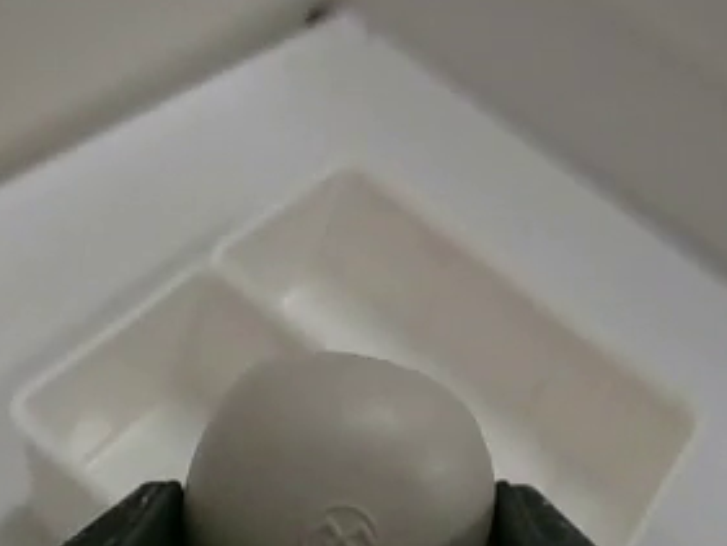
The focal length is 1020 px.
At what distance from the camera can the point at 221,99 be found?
0.784 metres

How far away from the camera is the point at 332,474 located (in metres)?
0.124

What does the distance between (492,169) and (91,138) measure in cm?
31.6

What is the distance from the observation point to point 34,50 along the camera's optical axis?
626 mm

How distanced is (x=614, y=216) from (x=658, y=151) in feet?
0.201

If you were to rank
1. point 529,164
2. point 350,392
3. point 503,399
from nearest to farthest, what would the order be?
1. point 350,392
2. point 503,399
3. point 529,164

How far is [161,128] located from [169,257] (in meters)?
0.127

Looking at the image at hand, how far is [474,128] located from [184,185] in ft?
0.902

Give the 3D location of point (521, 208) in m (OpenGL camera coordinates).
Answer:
(0.125, 0.050, -0.809)

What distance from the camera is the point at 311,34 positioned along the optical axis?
0.882 m

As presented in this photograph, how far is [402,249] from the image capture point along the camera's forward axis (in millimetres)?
633

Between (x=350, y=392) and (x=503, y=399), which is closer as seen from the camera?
(x=350, y=392)

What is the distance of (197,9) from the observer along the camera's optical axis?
29.93 inches

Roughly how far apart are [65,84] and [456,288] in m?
0.286

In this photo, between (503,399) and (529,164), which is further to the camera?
(529,164)

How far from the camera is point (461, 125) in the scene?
0.862 metres

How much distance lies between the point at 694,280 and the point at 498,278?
0.283 meters

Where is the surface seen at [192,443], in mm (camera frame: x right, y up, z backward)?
(-94, -95, -555)

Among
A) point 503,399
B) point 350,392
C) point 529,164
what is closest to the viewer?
point 350,392

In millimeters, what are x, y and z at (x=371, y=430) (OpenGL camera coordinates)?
(1, -20, -128)

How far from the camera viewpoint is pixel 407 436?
128 millimetres

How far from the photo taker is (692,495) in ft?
2.150
